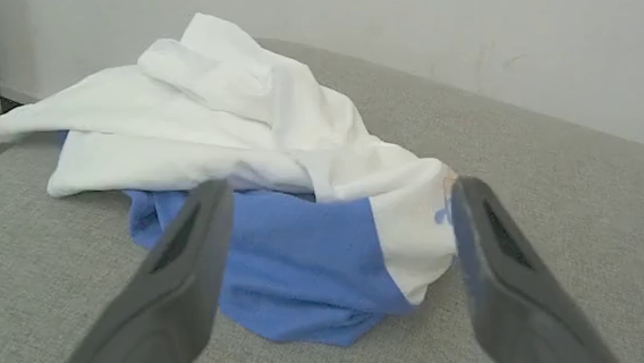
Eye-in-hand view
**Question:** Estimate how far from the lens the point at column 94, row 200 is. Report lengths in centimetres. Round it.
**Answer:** about 35 cm

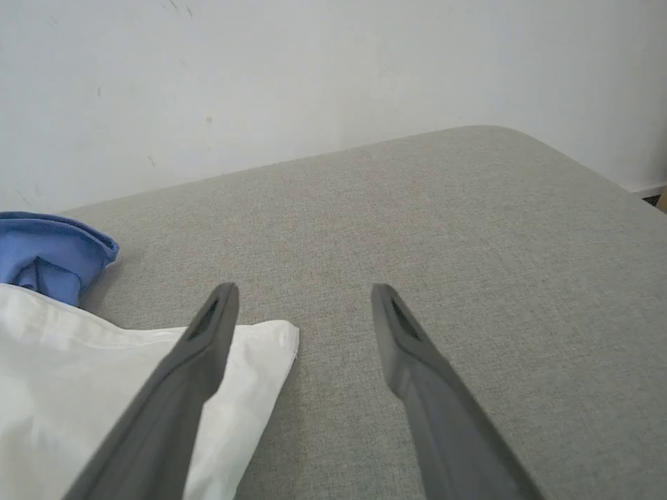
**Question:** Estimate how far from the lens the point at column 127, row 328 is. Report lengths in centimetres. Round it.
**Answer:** about 25 cm

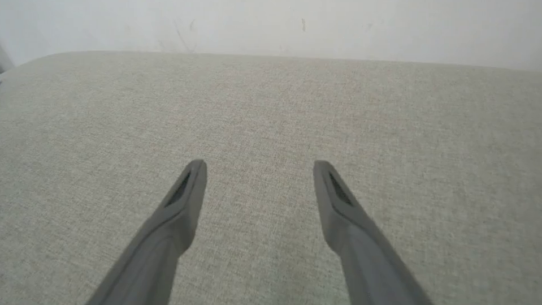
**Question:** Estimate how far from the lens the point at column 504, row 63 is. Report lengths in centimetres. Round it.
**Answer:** about 39 cm

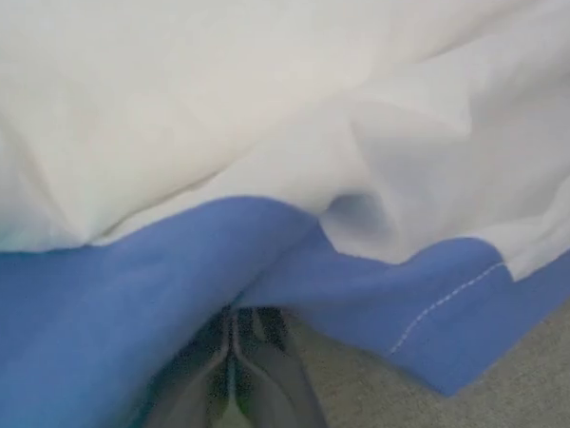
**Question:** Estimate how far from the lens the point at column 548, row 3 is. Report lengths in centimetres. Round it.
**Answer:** about 19 cm

